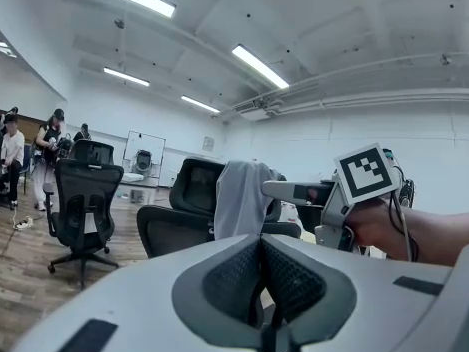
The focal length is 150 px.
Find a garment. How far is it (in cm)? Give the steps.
Pixel: (239, 197)
Endpoints: (216, 199), (269, 202)
Size in the image = sqrt((269 - 216)**2 + (202 - 199)**2) = 53 px
Real size ~ 10.9 cm
Distance from the camera = focal length * real size / size in the image = 150 * 10.9 / 53 = 30.8 cm
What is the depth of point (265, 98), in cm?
390.6
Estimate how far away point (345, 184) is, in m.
0.17
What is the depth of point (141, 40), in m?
2.41
